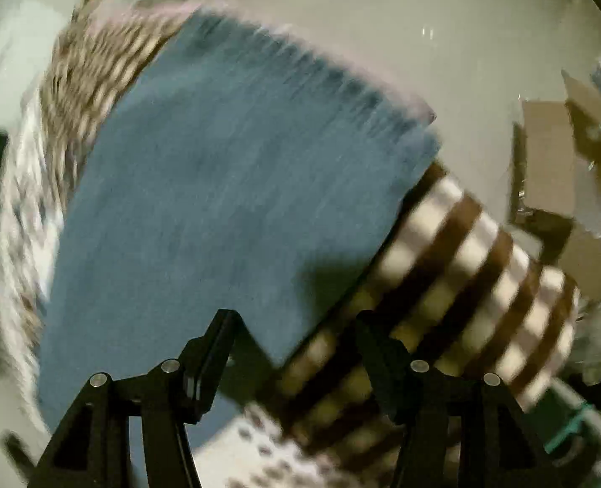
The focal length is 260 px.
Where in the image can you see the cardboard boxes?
[548, 164]

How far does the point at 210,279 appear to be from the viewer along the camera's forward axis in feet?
0.425

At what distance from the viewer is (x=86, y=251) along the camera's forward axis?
0.480ft

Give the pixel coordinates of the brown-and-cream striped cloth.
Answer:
(464, 265)

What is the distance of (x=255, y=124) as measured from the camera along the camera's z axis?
12.9 centimetres

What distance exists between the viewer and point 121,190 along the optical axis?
5.66 inches

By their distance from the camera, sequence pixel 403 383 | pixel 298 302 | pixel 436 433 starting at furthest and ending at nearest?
pixel 298 302 > pixel 403 383 > pixel 436 433

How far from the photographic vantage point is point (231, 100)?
133 mm

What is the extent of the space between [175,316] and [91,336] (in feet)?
0.298

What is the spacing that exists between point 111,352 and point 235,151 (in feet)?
0.520

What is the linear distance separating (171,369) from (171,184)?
10.4cm

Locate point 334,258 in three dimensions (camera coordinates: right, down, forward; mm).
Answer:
(16, 7, 122)

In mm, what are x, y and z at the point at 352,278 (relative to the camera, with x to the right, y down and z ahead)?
(25, 17, 121)

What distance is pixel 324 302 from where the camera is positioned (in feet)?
0.402

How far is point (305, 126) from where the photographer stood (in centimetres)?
12.6

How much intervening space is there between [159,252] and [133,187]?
0.168 ft

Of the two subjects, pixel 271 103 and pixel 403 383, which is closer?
pixel 403 383

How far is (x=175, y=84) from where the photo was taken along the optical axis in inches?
5.46

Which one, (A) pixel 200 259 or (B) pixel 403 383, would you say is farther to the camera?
(A) pixel 200 259
